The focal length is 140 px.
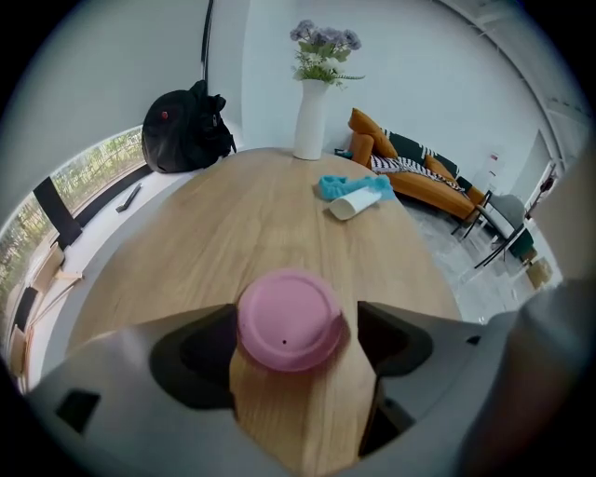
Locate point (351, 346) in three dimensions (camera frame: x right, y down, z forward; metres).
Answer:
(0.045, 0.092, 0.098)

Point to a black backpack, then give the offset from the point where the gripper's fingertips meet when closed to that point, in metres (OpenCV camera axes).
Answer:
(185, 126), offset (-0.404, -0.447, 0.227)

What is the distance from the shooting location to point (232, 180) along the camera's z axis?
0.28m

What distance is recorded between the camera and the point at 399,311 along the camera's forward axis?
7.4 cm

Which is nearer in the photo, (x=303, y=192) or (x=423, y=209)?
(x=303, y=192)

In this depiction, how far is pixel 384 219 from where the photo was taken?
233 mm

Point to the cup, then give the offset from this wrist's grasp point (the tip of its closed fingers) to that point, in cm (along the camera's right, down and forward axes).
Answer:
[289,317], offset (-1.5, 1.1, -0.5)

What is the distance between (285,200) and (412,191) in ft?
4.74

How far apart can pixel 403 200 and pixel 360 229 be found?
168.4cm

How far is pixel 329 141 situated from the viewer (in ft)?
4.99

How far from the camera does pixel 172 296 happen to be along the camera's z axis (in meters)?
0.11

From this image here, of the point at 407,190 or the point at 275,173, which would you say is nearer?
the point at 275,173

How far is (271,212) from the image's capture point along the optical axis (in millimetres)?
210

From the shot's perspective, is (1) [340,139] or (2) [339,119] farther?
(1) [340,139]

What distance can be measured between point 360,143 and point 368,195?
45.23 inches

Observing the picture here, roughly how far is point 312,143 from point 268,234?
0.37 metres

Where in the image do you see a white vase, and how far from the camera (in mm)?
(310, 120), 339 mm

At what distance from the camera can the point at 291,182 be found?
0.954ft

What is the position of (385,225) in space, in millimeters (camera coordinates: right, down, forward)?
(149, -21, 220)

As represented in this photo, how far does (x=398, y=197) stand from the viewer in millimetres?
1403
